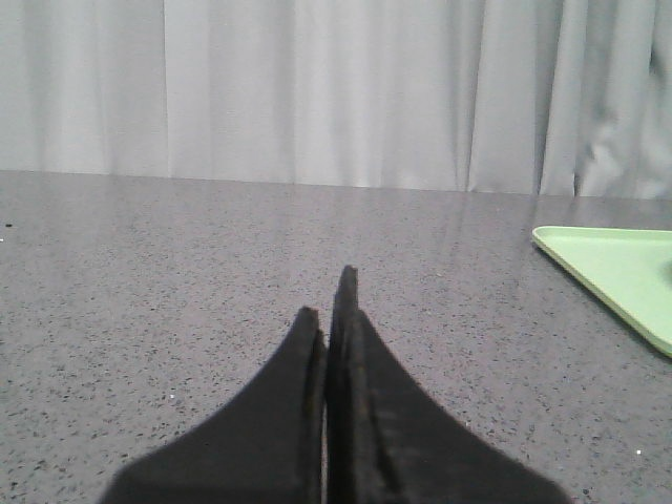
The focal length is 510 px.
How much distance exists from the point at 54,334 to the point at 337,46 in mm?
529

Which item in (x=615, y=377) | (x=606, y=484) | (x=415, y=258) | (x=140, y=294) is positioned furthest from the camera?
(x=415, y=258)

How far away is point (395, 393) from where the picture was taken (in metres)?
0.082

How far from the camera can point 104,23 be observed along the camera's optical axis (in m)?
0.687

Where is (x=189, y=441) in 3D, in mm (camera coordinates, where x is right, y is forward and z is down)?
(-18, 65, 27)

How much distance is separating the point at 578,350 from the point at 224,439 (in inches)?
12.82

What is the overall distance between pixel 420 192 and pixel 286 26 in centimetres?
29.7

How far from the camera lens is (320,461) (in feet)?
0.286

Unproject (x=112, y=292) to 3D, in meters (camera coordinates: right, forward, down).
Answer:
(-0.167, 0.385, 0.047)

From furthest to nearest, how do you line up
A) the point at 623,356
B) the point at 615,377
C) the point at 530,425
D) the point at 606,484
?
the point at 623,356, the point at 615,377, the point at 530,425, the point at 606,484

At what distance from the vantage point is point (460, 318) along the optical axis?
372mm

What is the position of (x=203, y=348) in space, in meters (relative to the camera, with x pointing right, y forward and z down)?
(-0.082, 0.318, 0.073)

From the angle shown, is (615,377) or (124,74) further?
(124,74)

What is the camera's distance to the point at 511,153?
76.3 cm

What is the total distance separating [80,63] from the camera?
70.3 cm

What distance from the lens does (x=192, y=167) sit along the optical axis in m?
0.751

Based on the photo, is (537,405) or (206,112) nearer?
(537,405)

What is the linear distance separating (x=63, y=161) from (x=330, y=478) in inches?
30.50

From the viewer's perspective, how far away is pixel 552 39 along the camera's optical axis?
71.8 cm

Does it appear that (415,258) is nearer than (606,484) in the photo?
No

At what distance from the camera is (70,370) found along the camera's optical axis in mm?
289

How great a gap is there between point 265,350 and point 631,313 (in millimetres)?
257

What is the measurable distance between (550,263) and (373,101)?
35.8 centimetres
